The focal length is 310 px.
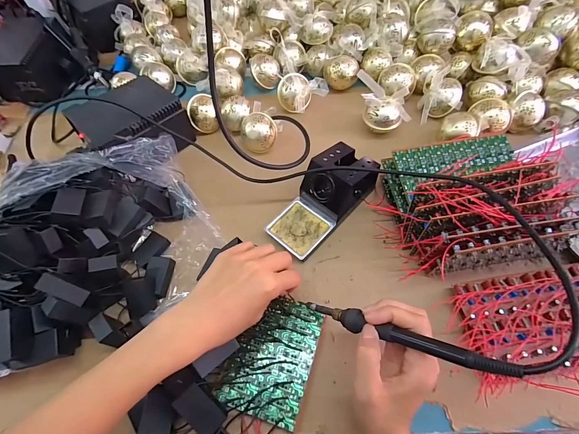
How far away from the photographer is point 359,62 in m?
0.55

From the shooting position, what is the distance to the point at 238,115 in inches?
19.82

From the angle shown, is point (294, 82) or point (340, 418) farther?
point (294, 82)

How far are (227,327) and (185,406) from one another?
8.9cm

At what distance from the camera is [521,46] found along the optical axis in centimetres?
48.4

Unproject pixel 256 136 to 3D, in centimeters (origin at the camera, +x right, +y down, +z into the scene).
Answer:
(-5.1, -12.4, 48.3)

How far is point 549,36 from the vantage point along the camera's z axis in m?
0.47

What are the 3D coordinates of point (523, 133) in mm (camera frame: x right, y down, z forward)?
(379, -135, 509)

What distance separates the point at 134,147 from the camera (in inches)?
17.33

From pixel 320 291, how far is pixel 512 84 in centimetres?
44.2

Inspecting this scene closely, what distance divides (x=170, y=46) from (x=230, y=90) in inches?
6.94

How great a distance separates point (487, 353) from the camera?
32.1 centimetres

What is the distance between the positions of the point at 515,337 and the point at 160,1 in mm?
880

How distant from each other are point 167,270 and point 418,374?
12.09 inches

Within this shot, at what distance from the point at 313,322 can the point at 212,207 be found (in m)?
0.23

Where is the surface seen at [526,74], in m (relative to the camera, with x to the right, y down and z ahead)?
(0.373, -0.224, 0.495)

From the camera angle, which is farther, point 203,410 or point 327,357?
point 327,357

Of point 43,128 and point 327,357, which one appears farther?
point 43,128

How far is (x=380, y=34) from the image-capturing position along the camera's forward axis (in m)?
0.54

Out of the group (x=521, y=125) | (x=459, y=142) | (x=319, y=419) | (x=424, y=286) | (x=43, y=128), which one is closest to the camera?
(x=319, y=419)

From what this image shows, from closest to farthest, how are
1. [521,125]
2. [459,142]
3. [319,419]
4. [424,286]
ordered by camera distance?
[319,419] → [424,286] → [459,142] → [521,125]

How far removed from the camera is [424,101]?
20.09 inches

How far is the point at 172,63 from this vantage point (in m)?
0.60
